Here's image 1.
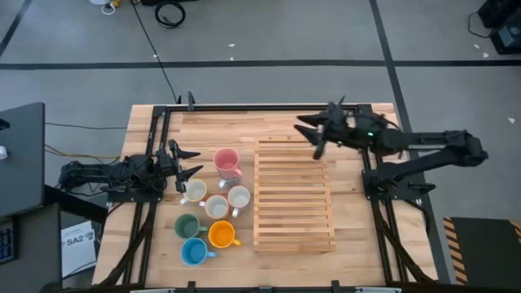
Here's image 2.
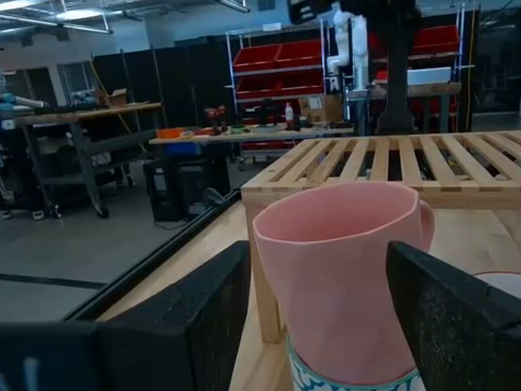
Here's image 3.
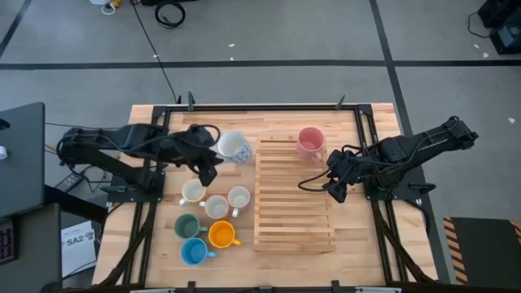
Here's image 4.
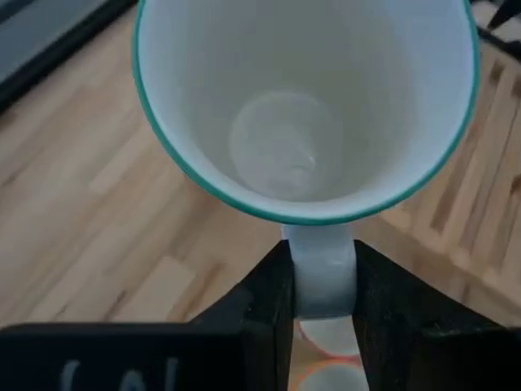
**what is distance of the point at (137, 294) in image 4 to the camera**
0.38 m

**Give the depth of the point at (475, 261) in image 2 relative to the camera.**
0.45 m

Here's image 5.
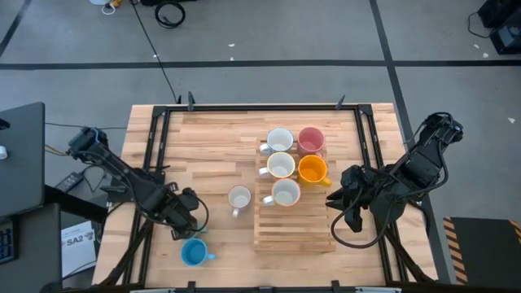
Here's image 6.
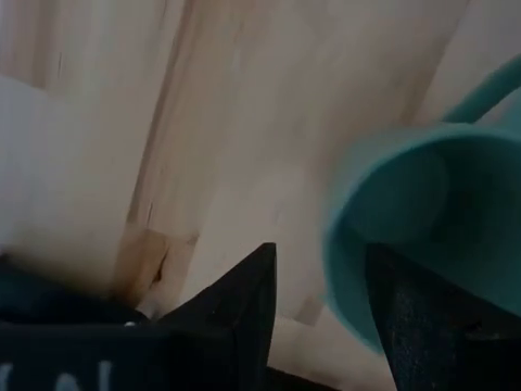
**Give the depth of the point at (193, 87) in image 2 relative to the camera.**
4.92 m

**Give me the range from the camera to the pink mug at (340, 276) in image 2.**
0.15 m

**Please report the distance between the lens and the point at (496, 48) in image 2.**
4.05 m

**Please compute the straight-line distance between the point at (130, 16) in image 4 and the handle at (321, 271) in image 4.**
0.53 m

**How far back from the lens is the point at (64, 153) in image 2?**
4.28 m

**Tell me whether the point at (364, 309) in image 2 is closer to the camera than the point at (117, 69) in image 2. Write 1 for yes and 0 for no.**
1

